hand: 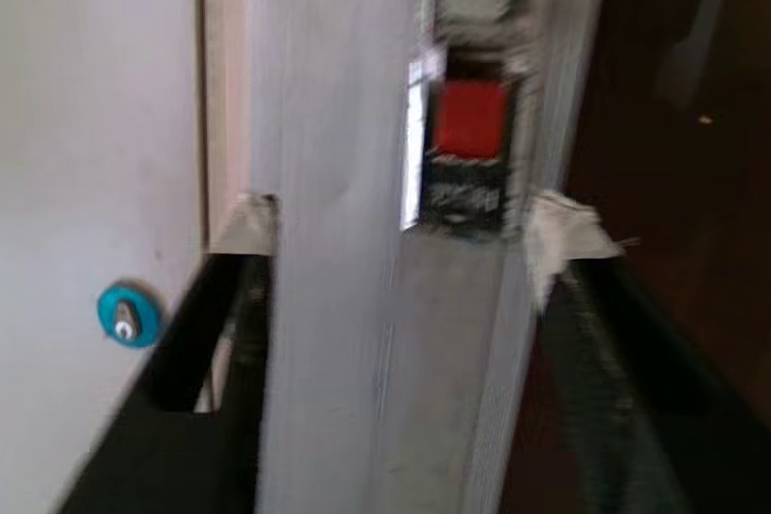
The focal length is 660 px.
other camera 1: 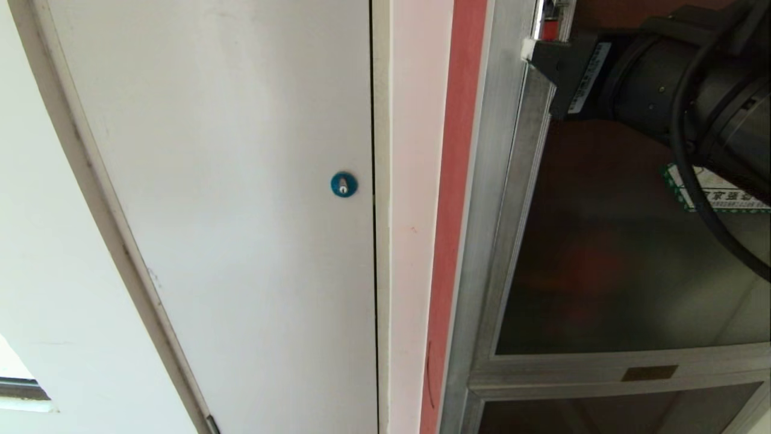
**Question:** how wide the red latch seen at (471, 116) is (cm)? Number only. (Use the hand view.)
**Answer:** 1.5

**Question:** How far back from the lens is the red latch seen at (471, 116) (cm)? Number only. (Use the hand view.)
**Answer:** 14.0

